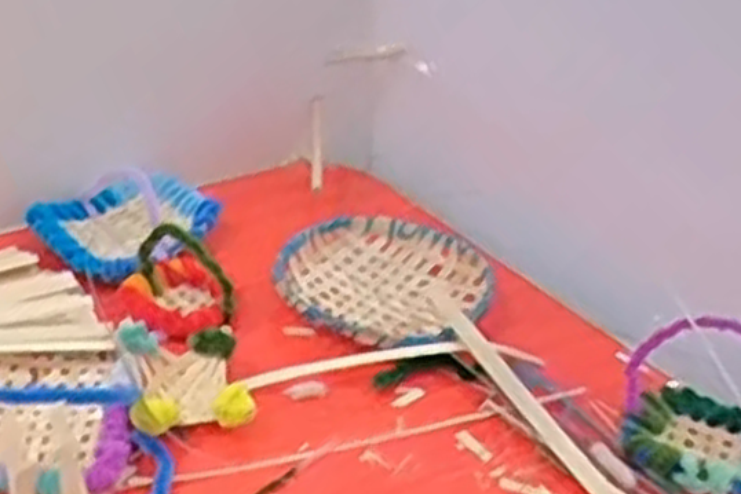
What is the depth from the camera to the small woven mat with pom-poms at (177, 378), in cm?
48.4
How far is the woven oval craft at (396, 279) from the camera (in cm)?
56.8
